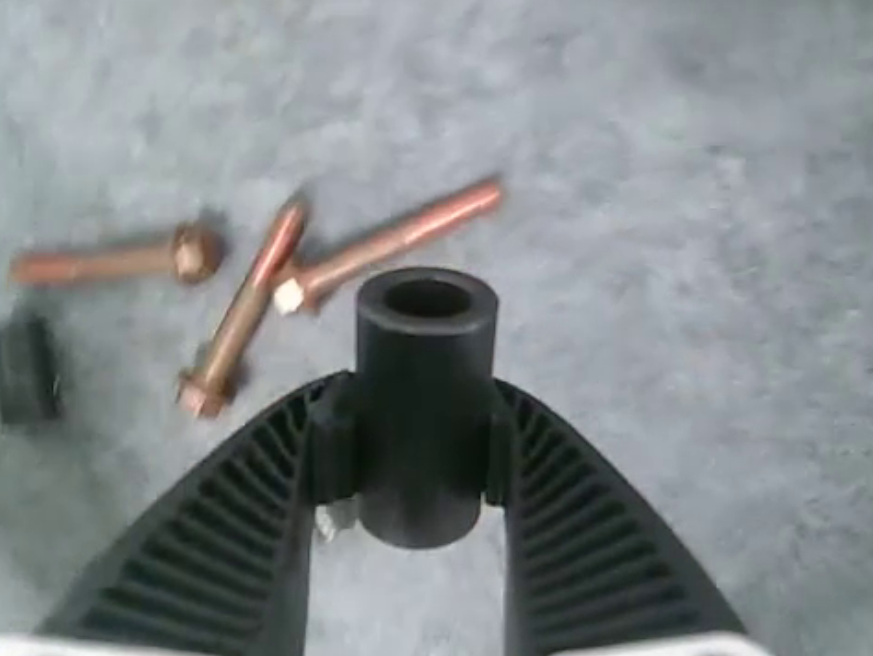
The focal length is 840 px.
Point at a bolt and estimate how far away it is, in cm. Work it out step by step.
Position in the image: (203, 393)
Endpoints: (193, 414), (281, 211)
Size in pixels = √((281 − 193)² + (414 − 211)²) = 221 px
Real size ≈ 7.1 cm
Distance = focal length × real size ÷ size in pixels = 840 × 7.1 ÷ 221 = 27.0 cm
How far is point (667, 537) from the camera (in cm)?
9.2
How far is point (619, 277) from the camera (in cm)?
25.9
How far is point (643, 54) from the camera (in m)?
0.25
